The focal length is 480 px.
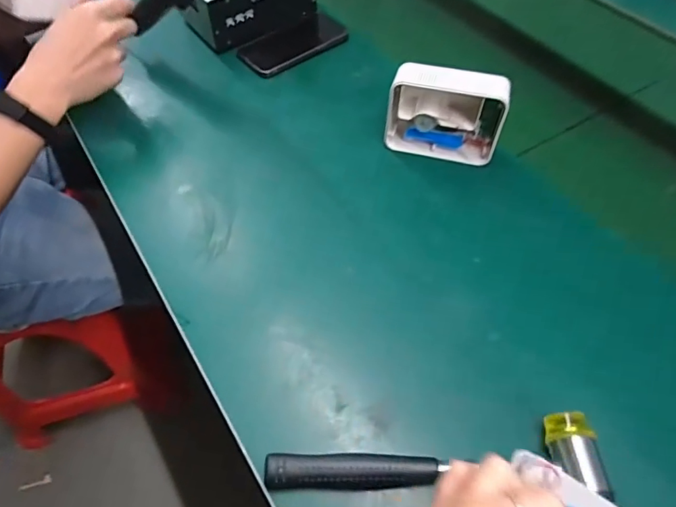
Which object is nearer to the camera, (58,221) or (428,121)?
(428,121)

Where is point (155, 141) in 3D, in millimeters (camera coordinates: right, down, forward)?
(-253, -155, 654)

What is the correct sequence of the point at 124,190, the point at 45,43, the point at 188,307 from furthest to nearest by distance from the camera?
the point at 188,307 → the point at 124,190 → the point at 45,43

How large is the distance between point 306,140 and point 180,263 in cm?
26.8

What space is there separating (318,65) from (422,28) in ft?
1.79

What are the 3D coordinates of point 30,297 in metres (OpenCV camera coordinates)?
(-0.451, 0.065, 0.683)

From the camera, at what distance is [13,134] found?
1.656 ft

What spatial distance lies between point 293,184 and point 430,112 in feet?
0.85

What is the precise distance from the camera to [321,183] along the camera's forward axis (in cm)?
74.4

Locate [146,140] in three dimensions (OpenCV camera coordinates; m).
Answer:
(-0.263, -0.155, 0.647)

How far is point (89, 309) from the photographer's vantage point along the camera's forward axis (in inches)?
29.02

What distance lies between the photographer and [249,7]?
0.70 metres

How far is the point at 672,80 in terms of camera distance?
760 mm

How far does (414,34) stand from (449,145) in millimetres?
700

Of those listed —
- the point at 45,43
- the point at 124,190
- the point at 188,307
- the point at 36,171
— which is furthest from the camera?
the point at 36,171

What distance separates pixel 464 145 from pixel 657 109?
42.0 cm

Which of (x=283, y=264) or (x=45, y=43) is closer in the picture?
(x=45, y=43)

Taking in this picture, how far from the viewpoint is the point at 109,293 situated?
29.14 inches

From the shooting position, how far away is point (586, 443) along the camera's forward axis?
0.38 metres

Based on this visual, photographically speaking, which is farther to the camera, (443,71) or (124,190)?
(124,190)

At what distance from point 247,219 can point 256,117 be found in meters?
0.15

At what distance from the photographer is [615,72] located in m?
0.81

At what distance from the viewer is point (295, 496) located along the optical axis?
38.0 centimetres
